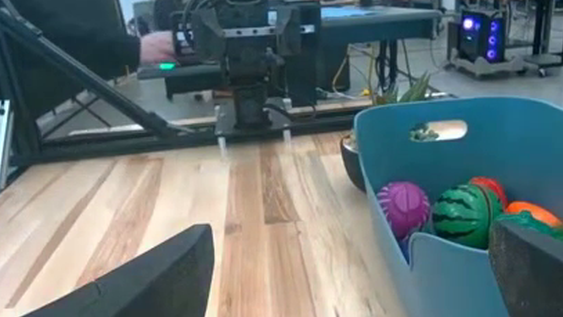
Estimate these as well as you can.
the striped watermelon near [466, 208] offset left or right ... right by 0.122 m
TCP to the striped watermelon near [466, 208] along tool axis ... 0.250 m
